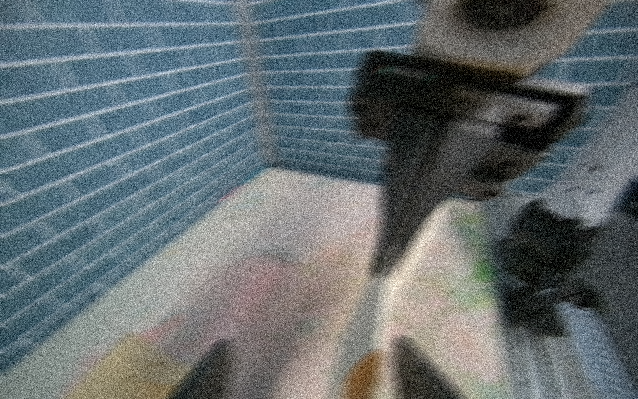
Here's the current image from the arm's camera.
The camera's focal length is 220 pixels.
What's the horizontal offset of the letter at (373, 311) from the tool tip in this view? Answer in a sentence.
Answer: Taken left-right from the claw, the letter at (373, 311) is located 3.2 cm right.
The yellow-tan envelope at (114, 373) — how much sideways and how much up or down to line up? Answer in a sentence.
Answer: In the wrist camera view, aligning the jaws with the yellow-tan envelope at (114, 373) takes a move of 31.2 cm left and 27.9 cm down.
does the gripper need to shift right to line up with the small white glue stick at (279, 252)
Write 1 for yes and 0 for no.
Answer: 0
